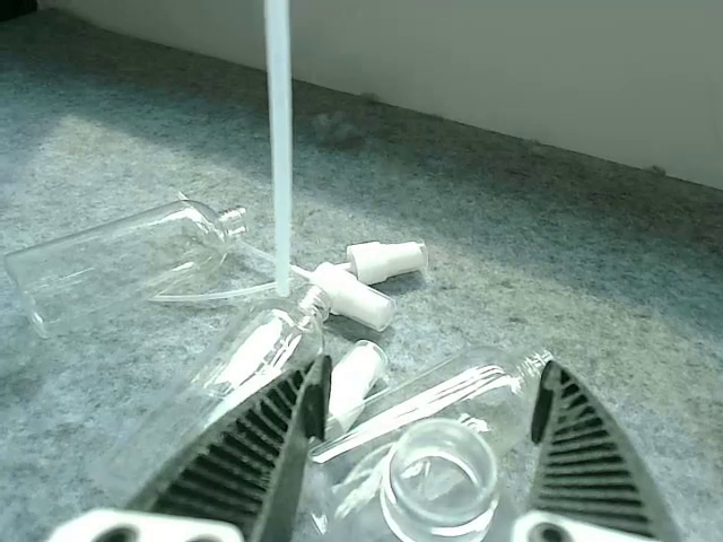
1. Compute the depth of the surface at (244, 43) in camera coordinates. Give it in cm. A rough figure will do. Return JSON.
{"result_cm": 50}
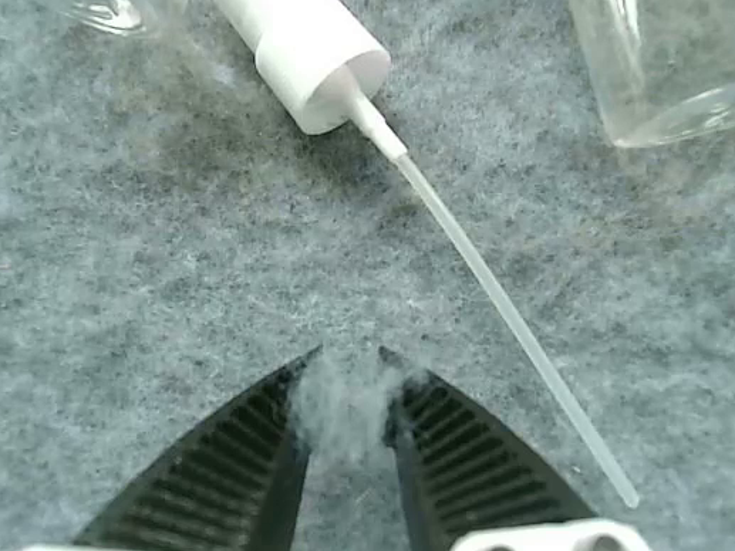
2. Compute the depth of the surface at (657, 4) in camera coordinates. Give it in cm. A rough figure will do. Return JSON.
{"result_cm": 14}
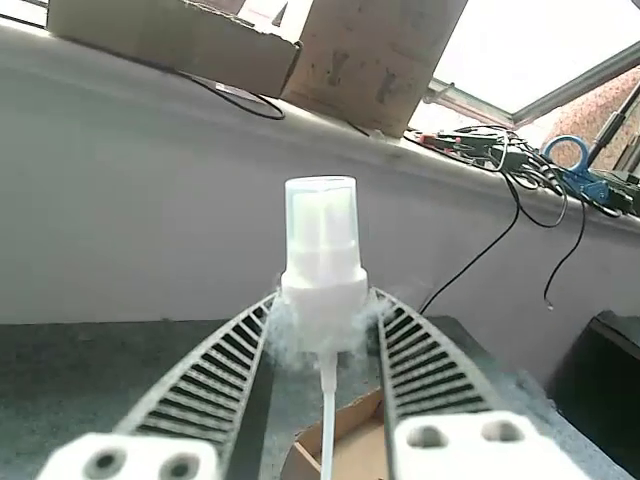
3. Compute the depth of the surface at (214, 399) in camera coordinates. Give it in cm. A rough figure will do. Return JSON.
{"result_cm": 9}
